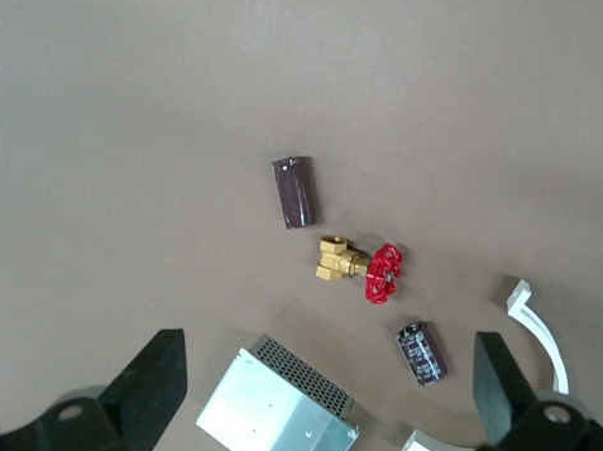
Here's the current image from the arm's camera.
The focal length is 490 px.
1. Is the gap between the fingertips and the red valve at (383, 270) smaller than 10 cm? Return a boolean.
false
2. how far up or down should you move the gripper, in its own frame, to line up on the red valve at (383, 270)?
3.9 cm down
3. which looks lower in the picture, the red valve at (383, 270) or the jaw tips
the jaw tips
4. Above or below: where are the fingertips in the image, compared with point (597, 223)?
below
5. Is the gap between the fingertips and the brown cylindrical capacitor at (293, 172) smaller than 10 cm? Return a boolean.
false
